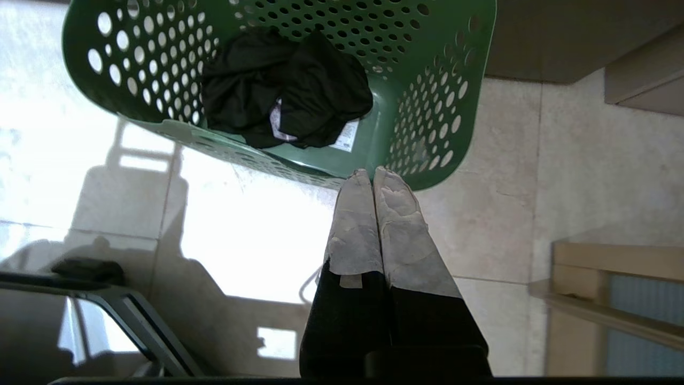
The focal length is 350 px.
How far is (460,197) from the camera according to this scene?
2.132ft

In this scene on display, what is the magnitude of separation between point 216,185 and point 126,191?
14.8 centimetres

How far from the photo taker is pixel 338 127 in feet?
1.96

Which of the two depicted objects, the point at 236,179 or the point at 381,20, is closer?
the point at 381,20

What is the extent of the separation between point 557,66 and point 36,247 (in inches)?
36.25

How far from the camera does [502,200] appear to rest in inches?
25.93

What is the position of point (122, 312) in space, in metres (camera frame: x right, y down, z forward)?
(-0.224, 0.119, 0.349)

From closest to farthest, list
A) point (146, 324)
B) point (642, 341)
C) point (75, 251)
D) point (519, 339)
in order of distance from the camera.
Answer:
point (146, 324), point (642, 341), point (75, 251), point (519, 339)

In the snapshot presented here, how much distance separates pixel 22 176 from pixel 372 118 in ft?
1.94

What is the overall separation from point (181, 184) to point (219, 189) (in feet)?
0.21

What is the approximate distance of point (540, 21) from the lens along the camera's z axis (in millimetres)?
482

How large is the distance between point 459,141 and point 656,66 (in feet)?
1.64

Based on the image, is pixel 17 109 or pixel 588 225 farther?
pixel 588 225

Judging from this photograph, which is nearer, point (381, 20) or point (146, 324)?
point (146, 324)

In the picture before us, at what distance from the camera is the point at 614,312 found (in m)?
0.45

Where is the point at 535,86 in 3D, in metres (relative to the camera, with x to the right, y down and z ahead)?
(0.370, -0.208, 0.672)

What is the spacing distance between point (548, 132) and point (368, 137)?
35.6 cm

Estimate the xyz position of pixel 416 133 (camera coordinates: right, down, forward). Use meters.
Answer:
(0.101, -0.084, 0.487)

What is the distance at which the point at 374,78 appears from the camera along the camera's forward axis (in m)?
0.61

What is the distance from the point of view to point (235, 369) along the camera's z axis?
1.918ft

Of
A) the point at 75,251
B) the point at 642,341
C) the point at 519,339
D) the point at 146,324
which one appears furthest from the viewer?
the point at 519,339

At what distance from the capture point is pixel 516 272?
0.66 metres

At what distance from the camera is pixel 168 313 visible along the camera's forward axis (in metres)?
0.57
